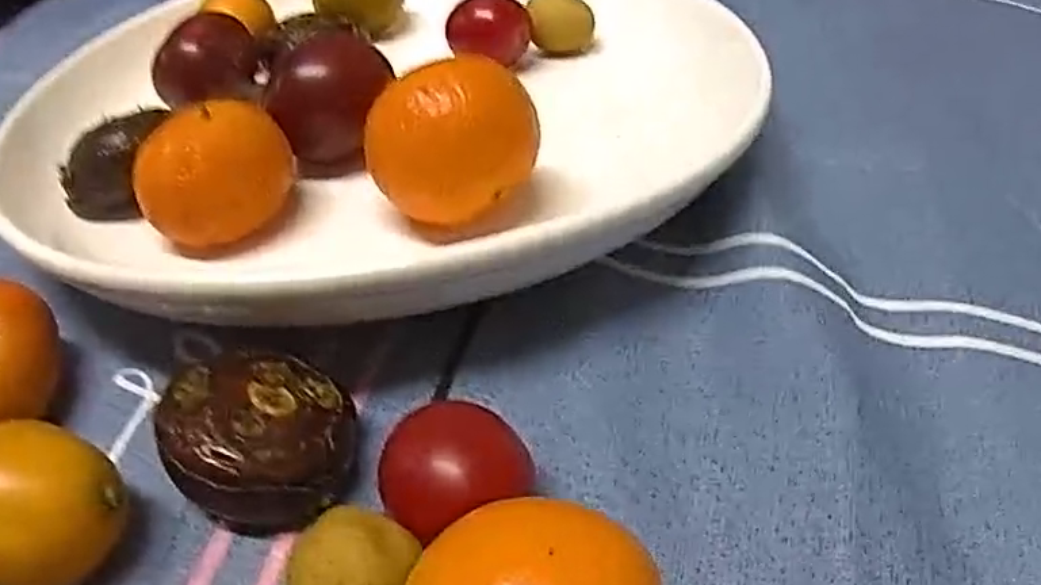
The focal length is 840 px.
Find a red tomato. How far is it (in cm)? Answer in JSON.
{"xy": [451, 465], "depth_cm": 14.6}
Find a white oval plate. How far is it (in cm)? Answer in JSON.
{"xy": [666, 183], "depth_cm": 18.2}
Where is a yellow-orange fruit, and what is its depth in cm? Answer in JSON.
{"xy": [29, 511], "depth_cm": 13.7}
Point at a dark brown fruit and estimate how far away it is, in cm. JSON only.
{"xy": [257, 440], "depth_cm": 15.5}
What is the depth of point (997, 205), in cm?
23.8
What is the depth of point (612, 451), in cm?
17.6
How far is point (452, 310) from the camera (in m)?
0.208
